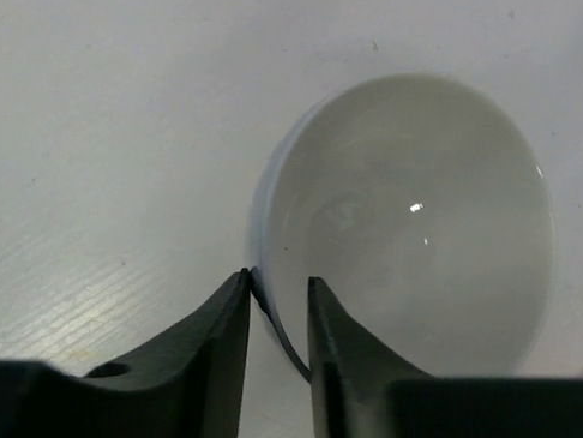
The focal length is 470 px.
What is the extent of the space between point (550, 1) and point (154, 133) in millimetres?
235

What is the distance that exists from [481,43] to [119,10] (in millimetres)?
193

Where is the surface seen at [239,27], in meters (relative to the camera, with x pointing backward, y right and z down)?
(-0.242, -0.027, -0.098)

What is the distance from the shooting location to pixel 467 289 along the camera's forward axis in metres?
0.196

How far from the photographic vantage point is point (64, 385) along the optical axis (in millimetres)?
40

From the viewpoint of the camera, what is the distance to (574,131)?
0.265 m

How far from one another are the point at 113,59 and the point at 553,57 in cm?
24.1

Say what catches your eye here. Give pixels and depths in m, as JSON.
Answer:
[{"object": "white bowl", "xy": [420, 215], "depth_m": 0.212}]

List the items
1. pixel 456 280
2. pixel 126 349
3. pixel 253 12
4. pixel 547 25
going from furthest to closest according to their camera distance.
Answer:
pixel 547 25, pixel 253 12, pixel 126 349, pixel 456 280

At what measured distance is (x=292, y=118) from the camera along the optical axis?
0.242 meters

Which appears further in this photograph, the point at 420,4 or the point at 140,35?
the point at 420,4

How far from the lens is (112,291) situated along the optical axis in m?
0.223

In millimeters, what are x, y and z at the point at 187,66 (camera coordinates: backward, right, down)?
(-237, -52, -76)

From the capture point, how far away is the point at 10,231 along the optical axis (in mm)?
219

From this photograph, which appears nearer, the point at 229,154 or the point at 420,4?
the point at 229,154

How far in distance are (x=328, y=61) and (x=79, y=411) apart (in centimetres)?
23.0

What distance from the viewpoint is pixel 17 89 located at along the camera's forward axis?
8.83 inches

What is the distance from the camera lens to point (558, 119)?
0.866ft
